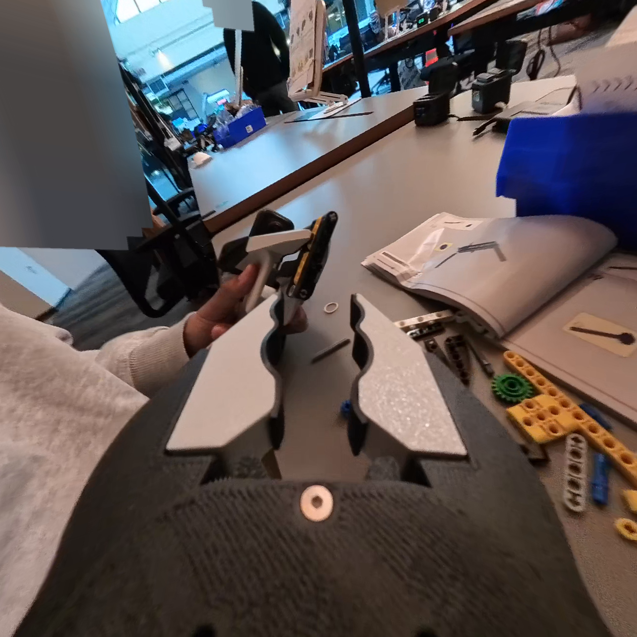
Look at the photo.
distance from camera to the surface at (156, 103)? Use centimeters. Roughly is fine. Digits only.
438
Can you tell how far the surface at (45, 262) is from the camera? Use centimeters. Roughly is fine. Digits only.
341
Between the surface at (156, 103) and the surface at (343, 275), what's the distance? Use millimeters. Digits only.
5965
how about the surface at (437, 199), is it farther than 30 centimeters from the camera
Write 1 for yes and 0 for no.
1
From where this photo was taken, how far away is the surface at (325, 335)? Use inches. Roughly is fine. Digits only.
11
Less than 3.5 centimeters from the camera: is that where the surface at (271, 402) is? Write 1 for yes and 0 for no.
0
